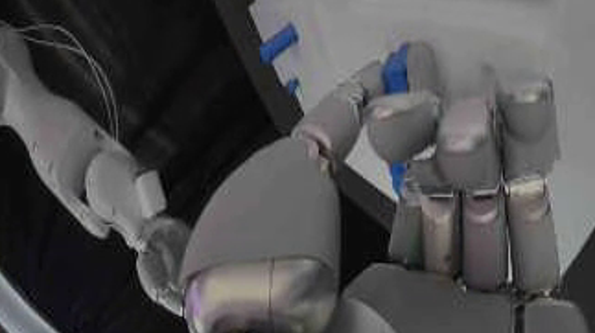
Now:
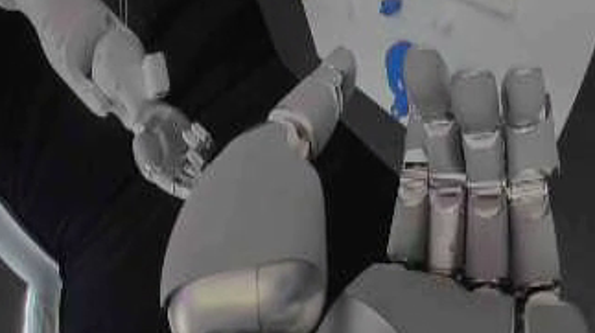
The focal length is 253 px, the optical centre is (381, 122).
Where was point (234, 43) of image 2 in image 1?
[234, 119]
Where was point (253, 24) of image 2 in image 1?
[251, 98]
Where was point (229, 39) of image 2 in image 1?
[228, 116]
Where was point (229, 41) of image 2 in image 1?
[228, 118]
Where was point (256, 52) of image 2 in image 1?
[257, 124]
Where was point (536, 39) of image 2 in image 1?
[561, 164]
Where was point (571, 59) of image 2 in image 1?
out of view
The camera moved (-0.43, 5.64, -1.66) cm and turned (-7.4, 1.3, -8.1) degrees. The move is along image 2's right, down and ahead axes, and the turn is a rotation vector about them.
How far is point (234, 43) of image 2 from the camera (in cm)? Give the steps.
In image 1: (234, 119)
Lens distortion: too large to triangulate
Depth ≈ 113.8 cm
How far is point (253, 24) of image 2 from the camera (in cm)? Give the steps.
In image 1: (251, 98)
Lens distortion: too large to triangulate
Depth ≈ 117.1 cm
